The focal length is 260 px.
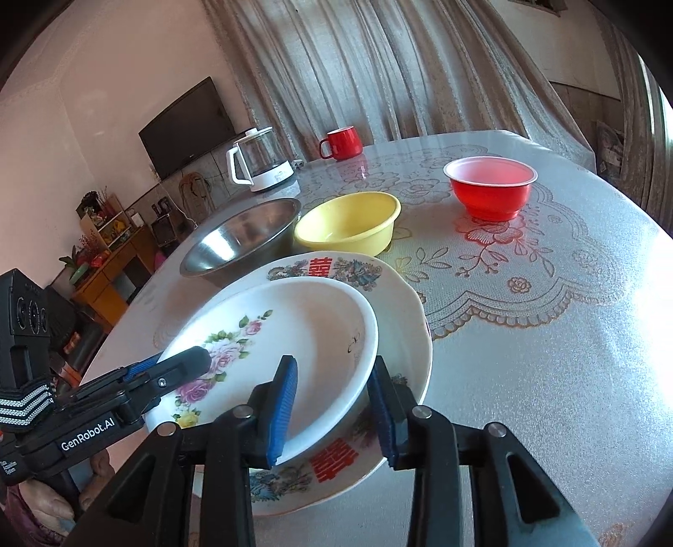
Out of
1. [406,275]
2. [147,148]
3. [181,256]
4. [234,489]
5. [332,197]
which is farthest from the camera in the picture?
[147,148]

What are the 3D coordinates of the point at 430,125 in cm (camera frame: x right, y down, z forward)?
(68.4, -115.4, 139.6)

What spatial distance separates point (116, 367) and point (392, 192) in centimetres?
50.6

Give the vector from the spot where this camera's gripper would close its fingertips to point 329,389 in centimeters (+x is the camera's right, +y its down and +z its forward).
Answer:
(-0.2, 1.4, 0.1)

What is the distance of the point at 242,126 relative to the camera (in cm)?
163.9

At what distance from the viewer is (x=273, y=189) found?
64.4cm

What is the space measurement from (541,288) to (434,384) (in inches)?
4.92

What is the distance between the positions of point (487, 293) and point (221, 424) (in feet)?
0.645

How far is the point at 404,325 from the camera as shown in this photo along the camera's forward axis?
0.137 m

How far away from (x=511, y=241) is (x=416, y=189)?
0.193m

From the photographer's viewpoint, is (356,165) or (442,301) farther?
(356,165)

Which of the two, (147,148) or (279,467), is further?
(147,148)

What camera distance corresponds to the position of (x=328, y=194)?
461mm

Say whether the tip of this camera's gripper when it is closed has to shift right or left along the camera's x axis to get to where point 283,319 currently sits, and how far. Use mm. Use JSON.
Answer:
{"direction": "left", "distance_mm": 35}

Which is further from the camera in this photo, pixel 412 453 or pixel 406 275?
pixel 406 275

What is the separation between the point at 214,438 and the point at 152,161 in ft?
9.176

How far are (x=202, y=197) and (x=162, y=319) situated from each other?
7.152 feet

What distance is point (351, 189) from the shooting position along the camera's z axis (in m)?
0.447

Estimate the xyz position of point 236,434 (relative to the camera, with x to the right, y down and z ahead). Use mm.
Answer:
(-28, 42, 65)

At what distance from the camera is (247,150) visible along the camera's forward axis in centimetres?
58.6

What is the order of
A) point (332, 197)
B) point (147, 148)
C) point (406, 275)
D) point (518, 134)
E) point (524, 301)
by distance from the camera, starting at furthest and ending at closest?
1. point (147, 148)
2. point (518, 134)
3. point (332, 197)
4. point (406, 275)
5. point (524, 301)

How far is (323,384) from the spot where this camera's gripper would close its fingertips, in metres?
0.015

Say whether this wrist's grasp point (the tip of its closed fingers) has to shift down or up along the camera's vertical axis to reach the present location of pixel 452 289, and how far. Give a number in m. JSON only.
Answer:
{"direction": "up", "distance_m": 0.040}

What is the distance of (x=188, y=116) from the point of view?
5.100 feet

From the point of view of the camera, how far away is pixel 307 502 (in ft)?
0.261

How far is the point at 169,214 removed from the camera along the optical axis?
2142 millimetres

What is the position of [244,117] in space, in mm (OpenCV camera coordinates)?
(-672, -1369, 1584)
